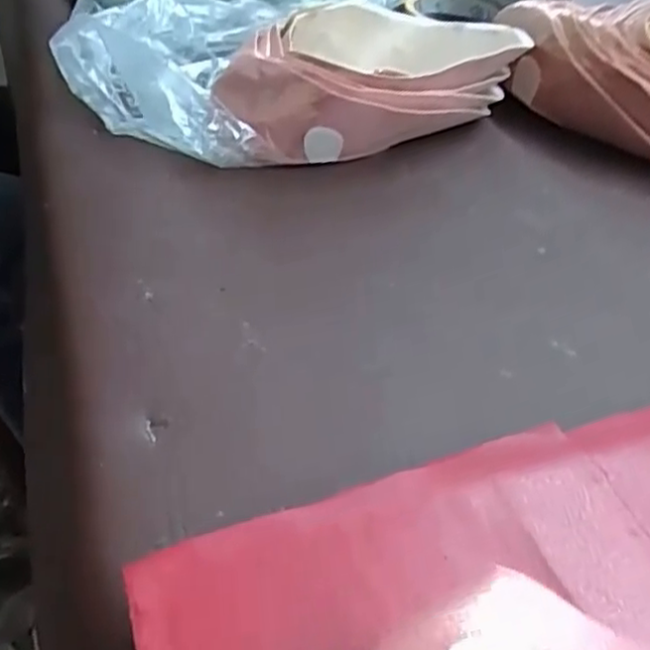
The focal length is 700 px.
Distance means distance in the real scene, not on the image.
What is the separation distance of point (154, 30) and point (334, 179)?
0.579ft

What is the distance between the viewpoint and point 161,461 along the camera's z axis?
279 mm

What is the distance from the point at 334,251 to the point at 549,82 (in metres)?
0.22

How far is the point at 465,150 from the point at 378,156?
0.214 feet

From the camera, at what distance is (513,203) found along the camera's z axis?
427mm

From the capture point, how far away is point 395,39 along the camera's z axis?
0.52 meters

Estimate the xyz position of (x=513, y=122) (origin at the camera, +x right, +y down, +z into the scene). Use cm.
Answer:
(13.2, -14.2, 49.3)

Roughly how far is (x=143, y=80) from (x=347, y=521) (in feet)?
0.93

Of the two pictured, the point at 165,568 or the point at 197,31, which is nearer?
the point at 165,568

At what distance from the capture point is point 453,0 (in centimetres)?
62.5

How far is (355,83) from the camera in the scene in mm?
388

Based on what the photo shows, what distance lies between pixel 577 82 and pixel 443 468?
338 millimetres

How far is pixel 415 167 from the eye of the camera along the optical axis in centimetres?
45.0

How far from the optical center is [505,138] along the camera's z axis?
0.48 meters

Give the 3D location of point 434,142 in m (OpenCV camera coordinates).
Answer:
(0.073, -0.123, 0.471)

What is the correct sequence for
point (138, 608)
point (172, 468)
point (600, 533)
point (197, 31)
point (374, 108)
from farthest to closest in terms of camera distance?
point (197, 31)
point (374, 108)
point (172, 468)
point (600, 533)
point (138, 608)

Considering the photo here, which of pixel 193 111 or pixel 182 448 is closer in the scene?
pixel 182 448

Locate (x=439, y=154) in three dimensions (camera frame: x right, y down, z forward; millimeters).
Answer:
(76, -113, 465)

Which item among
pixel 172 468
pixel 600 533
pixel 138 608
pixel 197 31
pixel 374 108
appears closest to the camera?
pixel 138 608

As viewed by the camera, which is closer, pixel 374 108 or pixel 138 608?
pixel 138 608

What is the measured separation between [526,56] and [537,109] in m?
0.04

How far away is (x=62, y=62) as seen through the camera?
45.2cm

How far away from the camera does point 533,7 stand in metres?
0.50
